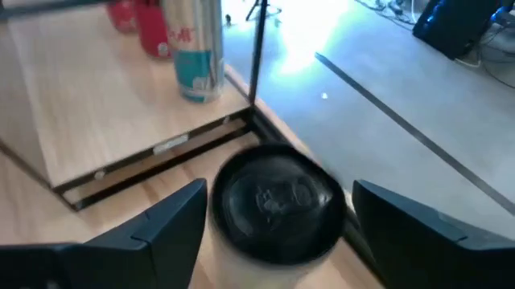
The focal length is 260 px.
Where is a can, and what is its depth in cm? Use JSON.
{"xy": [191, 15], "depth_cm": 21.2}
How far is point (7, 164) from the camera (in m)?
0.27
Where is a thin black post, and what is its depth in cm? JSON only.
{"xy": [260, 29], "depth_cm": 22.4}
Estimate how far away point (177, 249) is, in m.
0.07
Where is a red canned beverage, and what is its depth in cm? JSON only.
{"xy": [153, 30], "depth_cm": 29.2}
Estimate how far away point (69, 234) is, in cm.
23.2
